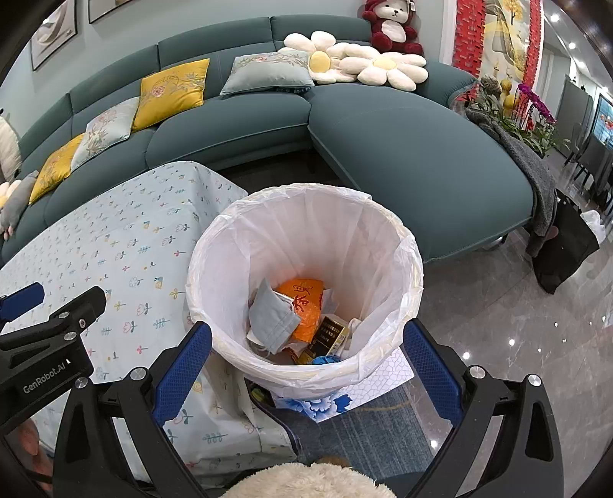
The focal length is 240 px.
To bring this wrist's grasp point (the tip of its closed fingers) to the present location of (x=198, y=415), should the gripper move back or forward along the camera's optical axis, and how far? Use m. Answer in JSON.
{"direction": "forward", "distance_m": 0.033}

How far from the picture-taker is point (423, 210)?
0.425 metres

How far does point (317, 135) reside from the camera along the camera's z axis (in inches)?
30.18

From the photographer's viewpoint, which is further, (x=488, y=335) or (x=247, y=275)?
(x=488, y=335)

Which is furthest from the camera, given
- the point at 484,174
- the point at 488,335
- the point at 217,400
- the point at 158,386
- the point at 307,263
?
the point at 488,335

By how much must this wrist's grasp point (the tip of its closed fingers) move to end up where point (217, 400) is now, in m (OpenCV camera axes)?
(-0.088, 0.101, 0.058)

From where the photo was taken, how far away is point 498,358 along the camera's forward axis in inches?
21.59

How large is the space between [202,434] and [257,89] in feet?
3.821

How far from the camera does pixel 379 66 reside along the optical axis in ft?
3.138

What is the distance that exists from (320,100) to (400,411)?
43.62 inches

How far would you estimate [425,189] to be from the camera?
1.434 feet

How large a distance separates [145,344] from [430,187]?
0.552 meters

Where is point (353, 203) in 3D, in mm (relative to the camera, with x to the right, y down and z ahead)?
(59, -72, 304)

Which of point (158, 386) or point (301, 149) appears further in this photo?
point (301, 149)

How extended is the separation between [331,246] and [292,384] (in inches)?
9.69

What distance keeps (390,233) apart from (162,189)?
0.408 metres

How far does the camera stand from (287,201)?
31.9 centimetres

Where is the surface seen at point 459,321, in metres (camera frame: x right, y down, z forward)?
(0.498, 0.210, 0.647)

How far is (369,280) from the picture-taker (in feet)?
1.120

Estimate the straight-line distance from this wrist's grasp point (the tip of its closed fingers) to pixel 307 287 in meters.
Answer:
0.273

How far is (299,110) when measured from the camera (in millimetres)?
819

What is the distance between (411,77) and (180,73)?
1219mm

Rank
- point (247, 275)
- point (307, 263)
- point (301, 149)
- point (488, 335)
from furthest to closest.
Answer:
point (301, 149), point (488, 335), point (307, 263), point (247, 275)

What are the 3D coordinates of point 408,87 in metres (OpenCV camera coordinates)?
(0.521, -0.883, 0.917)

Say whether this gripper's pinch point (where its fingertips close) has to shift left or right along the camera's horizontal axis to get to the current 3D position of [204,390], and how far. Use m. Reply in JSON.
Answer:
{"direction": "left", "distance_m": 0.098}

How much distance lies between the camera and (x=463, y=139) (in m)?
0.556

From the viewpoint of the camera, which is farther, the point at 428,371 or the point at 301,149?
the point at 301,149
